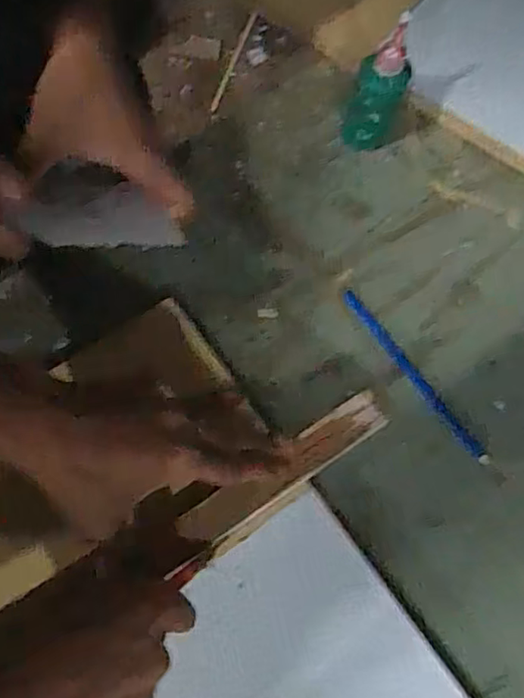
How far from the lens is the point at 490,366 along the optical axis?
49.2cm

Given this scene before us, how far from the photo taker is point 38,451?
302mm

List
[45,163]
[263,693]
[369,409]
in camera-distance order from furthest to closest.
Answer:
[369,409]
[263,693]
[45,163]

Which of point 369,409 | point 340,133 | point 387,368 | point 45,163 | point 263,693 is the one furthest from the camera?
point 340,133

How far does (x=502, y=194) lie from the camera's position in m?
0.546

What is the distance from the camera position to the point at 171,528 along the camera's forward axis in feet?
1.272

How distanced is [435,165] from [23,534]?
452 mm

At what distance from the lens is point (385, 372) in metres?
0.483

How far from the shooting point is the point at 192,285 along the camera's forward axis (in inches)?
19.49

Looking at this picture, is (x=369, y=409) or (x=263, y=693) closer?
(x=263, y=693)

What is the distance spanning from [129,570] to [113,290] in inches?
8.86

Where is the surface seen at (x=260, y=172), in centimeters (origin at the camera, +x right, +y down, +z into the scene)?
(-0.3, -15.4, 52.9)

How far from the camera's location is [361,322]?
1.634 ft

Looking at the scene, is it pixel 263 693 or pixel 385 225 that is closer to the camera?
pixel 263 693

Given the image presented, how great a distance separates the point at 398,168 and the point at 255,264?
155mm

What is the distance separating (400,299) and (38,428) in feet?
1.035

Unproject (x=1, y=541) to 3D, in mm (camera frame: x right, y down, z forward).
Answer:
(-182, 135, 398)

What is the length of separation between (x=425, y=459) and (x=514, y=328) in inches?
5.23

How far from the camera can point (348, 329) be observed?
49.6 cm

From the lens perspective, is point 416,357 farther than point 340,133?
No

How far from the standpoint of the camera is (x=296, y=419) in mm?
465

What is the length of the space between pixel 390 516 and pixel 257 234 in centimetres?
24.6

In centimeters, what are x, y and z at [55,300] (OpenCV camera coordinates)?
(-17.0, -4.0, 47.4)
